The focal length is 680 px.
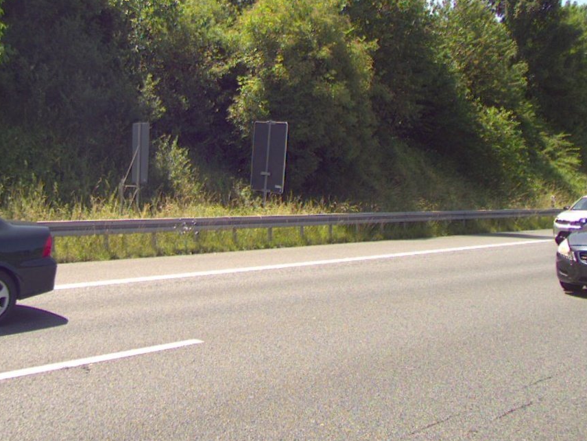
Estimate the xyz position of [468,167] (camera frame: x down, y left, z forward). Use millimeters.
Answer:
(-2772, -9104, 38670)

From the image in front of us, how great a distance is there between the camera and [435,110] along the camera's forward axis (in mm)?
38347

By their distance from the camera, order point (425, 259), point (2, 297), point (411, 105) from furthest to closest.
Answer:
point (411, 105), point (425, 259), point (2, 297)

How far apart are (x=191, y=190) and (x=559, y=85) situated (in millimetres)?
44823

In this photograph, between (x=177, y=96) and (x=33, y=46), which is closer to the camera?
(x=33, y=46)

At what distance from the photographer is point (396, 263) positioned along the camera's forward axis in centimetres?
1439

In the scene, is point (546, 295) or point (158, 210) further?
point (158, 210)

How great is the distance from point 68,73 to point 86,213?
5816 millimetres

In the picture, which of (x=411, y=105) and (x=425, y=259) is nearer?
(x=425, y=259)

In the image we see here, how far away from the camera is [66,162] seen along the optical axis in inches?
726

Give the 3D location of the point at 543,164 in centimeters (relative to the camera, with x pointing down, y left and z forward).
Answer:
(-331, -1466, 4436)

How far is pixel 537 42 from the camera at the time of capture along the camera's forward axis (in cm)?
5322

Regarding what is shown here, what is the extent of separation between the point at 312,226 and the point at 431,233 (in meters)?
5.29

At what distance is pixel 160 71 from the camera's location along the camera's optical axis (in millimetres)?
24855

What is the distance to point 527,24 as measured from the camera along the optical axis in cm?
5266

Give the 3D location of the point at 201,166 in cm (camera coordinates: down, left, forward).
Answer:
(-179, 317, 2329)

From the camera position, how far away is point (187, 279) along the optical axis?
1095 cm

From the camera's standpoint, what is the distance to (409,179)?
3192cm

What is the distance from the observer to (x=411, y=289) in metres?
10.7

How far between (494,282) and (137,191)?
1054 centimetres

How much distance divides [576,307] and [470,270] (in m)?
3.89

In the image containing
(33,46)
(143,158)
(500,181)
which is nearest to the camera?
(143,158)

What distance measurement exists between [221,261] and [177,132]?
33.4 ft
